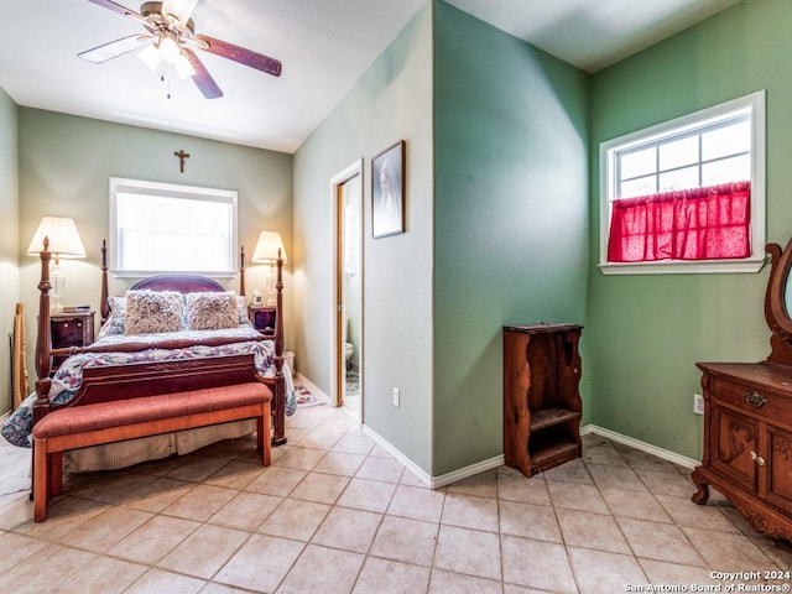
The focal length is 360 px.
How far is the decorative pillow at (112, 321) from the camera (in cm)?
319.1
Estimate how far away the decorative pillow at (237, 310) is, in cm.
377.9
